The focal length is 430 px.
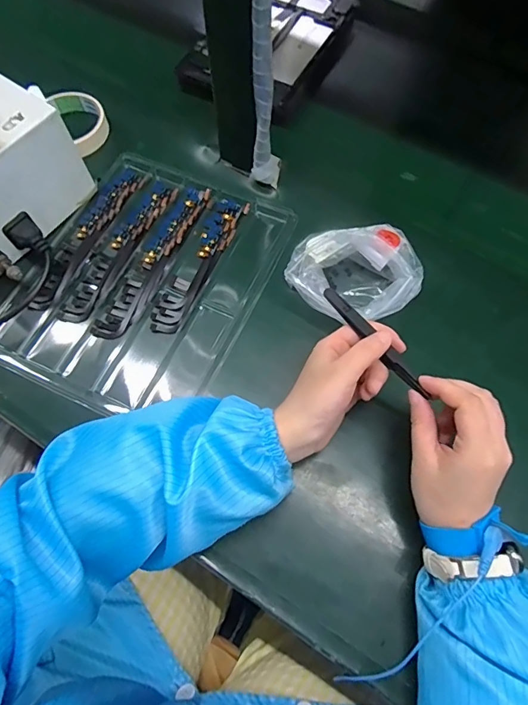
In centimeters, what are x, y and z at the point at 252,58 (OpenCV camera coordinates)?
(-0.9, -25.2, 37.1)

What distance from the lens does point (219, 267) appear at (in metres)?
0.443

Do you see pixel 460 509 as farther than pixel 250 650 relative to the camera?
No

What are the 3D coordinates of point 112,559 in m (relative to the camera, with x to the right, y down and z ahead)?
(-0.112, 0.153, 0.321)

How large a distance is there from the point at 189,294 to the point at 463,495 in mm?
294

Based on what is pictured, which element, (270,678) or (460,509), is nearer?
(460,509)

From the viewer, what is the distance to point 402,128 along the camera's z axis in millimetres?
945

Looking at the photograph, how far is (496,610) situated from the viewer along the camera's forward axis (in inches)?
11.08

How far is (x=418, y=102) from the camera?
0.906 m

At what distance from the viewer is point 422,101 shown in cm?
90.4

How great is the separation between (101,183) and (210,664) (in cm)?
59.9

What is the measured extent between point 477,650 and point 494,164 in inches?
38.53

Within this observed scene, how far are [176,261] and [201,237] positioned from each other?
0.125 ft

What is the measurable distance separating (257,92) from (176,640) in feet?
1.899

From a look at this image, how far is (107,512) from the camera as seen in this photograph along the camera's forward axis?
0.304 meters

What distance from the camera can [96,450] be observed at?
1.038 feet

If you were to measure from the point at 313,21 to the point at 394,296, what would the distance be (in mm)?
430

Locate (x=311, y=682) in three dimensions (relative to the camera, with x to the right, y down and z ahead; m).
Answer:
(0.053, 0.370, 0.487)

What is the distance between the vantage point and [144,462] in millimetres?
311

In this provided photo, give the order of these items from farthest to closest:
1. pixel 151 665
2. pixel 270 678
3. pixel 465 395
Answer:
pixel 270 678
pixel 151 665
pixel 465 395

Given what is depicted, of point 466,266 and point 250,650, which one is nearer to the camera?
point 466,266

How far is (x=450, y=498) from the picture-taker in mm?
297

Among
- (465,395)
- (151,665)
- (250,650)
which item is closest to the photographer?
(465,395)
